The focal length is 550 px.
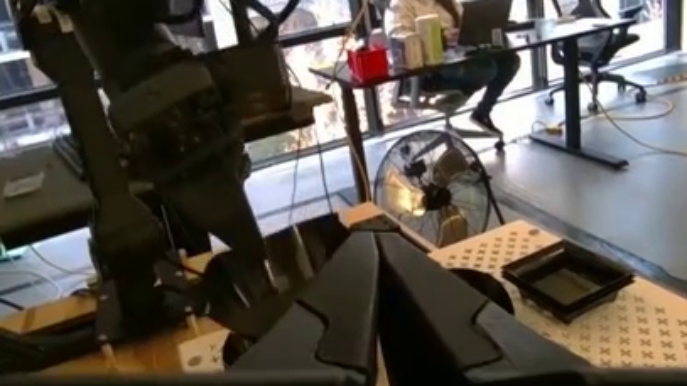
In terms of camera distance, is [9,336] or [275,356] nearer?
[275,356]

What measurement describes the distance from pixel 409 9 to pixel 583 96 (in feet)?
5.961

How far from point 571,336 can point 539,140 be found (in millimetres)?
3445

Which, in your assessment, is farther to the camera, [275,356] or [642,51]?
[642,51]

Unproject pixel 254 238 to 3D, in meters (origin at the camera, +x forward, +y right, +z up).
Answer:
(0.344, -0.056, -0.028)

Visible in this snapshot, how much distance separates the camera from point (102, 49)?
1.110 ft

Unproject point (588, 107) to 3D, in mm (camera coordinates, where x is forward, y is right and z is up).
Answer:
(3959, 1769, 626)

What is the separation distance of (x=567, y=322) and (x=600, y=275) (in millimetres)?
48

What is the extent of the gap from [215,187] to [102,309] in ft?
1.655

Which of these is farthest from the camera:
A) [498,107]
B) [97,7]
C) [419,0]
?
[498,107]

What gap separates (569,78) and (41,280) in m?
3.109

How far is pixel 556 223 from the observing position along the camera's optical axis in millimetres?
2603

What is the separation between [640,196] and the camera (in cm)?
270.4

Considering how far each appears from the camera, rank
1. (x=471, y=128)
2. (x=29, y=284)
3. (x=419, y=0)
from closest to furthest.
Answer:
(x=29, y=284)
(x=419, y=0)
(x=471, y=128)

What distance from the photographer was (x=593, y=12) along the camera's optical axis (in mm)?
3379

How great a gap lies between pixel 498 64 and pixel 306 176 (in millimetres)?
1368

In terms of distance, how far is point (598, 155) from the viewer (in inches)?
125.55

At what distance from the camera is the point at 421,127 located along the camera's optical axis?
376.5 cm

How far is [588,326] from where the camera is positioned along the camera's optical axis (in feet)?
1.187

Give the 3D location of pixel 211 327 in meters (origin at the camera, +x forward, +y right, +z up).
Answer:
(0.701, -0.167, -0.171)

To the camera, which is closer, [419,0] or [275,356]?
[275,356]

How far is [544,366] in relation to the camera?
0.192 ft

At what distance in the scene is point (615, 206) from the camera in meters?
2.660
